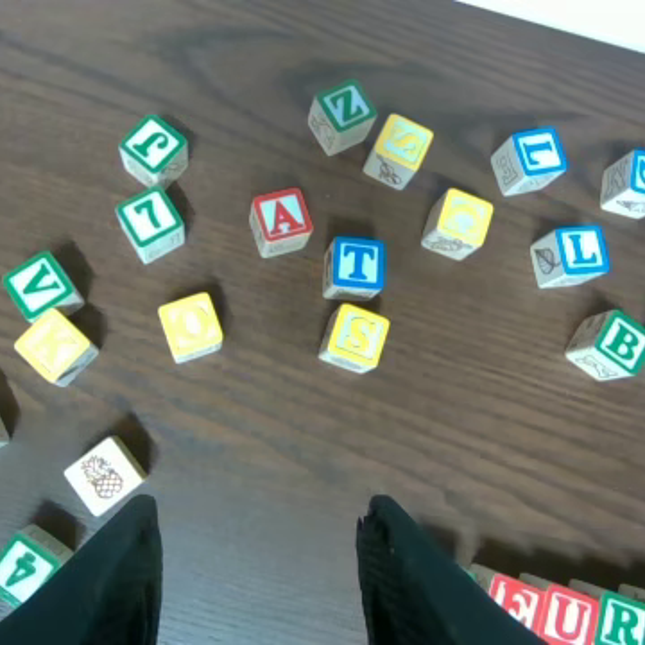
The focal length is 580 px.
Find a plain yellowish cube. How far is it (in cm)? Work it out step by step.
Position in the image: (58, 350)
Opposite edges: (36, 369), (77, 328)
Span in pixels = sqrt((77 - 36)^2 + (369 - 328)^2) = 58 px
Physical span ≈ 3.0 cm
Distance from the camera = focal length * physical span / span in pixels = 580 * 3.0 / 58 = 30.0 cm
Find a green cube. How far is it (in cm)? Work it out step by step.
Position in the image: (38, 283)
Opposite edges: (19, 307), (67, 275)
Span in pixels = sqrt((67 - 19)^2 + (307 - 275)^2) = 58 px
Physical span ≈ 3.1 cm
Distance from the camera = focal length * physical span / span in pixels = 580 * 3.1 / 58 = 31.0 cm
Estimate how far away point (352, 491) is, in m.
0.342
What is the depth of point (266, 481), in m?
0.339
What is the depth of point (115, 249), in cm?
35.9
